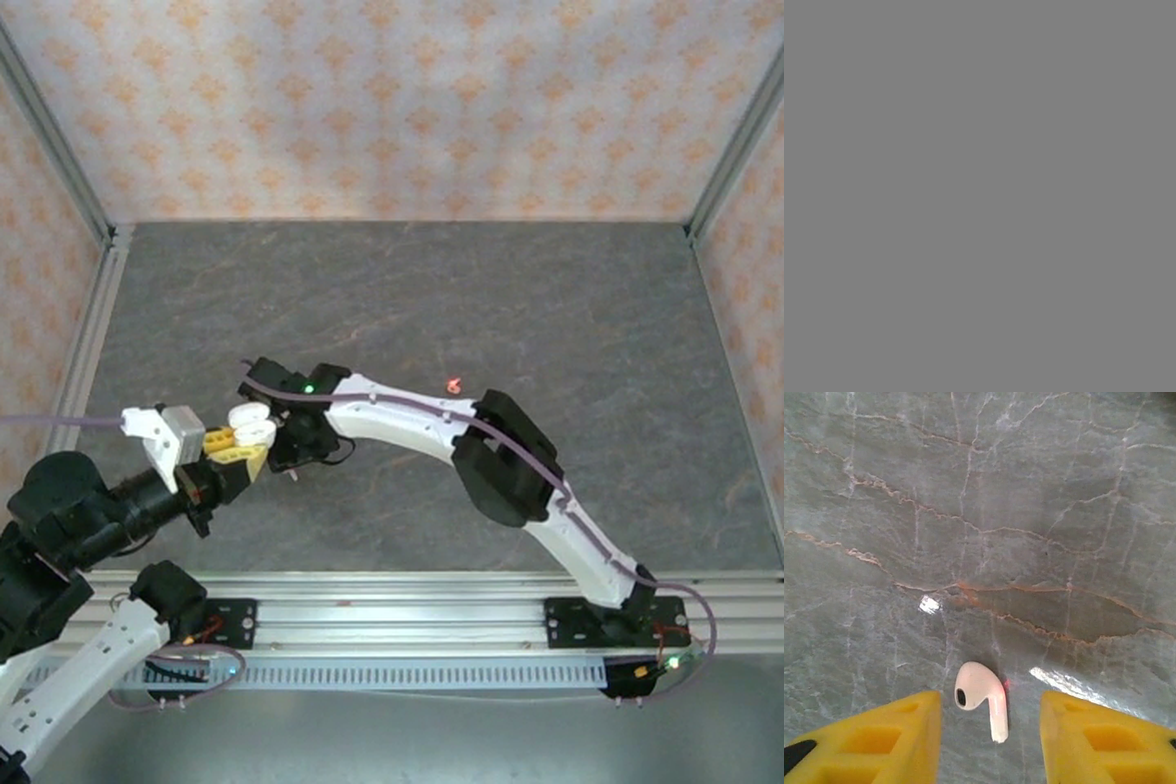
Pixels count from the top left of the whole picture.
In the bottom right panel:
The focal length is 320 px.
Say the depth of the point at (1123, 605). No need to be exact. 0.10 m
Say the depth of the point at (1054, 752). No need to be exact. 0.07 m
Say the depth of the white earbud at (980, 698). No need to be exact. 0.11 m
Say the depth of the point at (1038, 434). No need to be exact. 0.09 m
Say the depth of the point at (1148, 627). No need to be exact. 0.10 m
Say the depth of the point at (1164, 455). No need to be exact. 0.09 m
